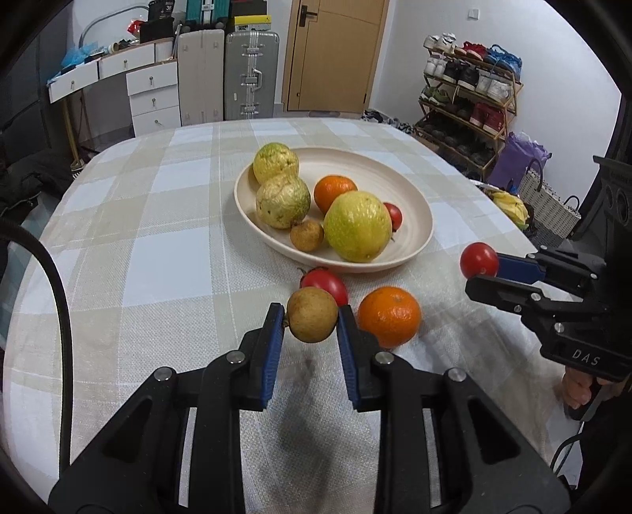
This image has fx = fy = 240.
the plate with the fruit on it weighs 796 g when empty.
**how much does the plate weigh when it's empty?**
the empty plate weighs 796 g.

**Report the depth value at point <183, 292>. (Unit: cm) Digits only.**
18.7

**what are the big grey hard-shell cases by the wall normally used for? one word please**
travel

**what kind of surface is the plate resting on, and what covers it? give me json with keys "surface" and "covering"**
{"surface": "table", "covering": "checked cloth"}

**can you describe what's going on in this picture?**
a black gripper with blue-lined jaws is holding a small round brown fruit over a table, while a second gripper on the right holds something small and red. there's a plate of mixed fruit on the table, with a couple more pieces sitting beside it. suitcases, a door and a rack of shoes are visible in the background.

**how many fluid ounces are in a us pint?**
16 fluid ounces

